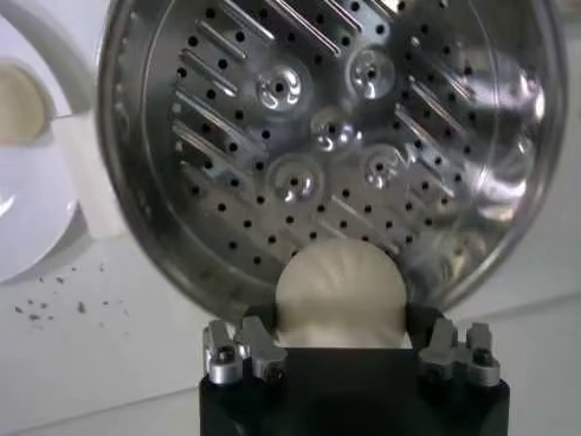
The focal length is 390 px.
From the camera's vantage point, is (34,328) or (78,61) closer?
(78,61)

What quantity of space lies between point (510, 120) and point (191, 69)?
247 mm

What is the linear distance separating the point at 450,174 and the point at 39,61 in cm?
40.1

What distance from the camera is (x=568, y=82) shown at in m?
0.244

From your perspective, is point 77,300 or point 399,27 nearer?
point 399,27

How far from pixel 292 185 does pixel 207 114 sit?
85 mm

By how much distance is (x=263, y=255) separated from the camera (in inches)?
13.42

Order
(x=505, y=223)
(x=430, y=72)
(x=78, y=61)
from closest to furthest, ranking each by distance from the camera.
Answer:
(x=505, y=223)
(x=430, y=72)
(x=78, y=61)

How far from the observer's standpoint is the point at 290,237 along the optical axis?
13.30 inches

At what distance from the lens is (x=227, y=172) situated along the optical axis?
1.046ft

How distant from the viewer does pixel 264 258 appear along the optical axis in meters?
0.342

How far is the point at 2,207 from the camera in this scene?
45.3 cm

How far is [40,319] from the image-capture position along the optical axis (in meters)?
0.509

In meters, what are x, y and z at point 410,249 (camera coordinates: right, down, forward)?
(0.105, 0.027, 0.336)

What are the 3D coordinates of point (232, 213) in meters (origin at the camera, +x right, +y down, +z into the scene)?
(-0.047, -0.003, 0.329)

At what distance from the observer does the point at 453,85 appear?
309mm

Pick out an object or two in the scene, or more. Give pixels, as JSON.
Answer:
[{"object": "bun", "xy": [340, 296]}]

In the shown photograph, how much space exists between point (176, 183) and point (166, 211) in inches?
0.98
